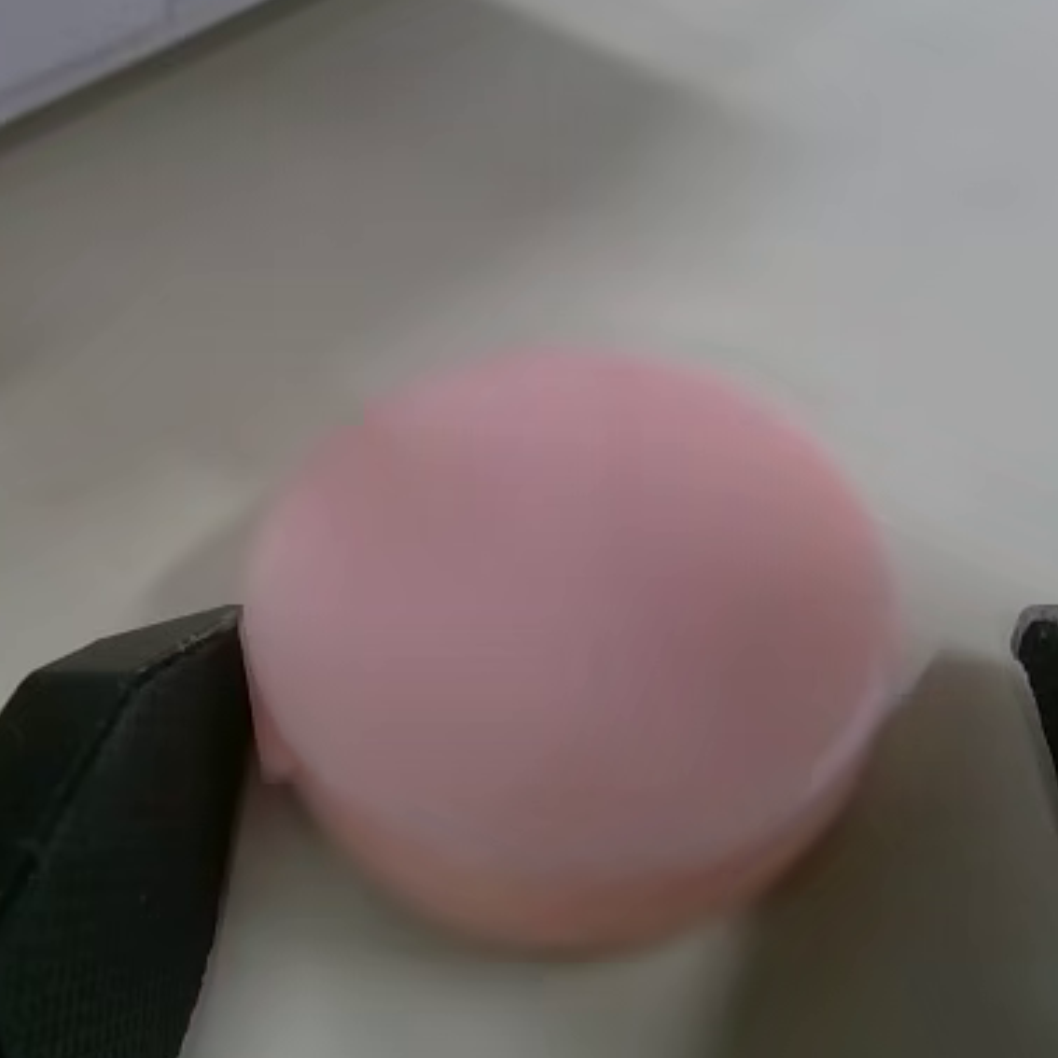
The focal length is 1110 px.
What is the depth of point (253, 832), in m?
0.093
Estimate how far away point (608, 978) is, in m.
0.084
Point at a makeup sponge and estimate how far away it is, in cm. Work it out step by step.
Position in the image: (572, 622)
Opposite edges: (262, 726), (886, 570)
Apparent size = sqrt((886 - 262)^2 + (726 - 570)^2) = 643 px
Real size ≈ 5.2 cm
Distance = focal length * real size / apparent size = 1110 * 5.2 / 643 = 9.0 cm
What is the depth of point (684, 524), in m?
0.093
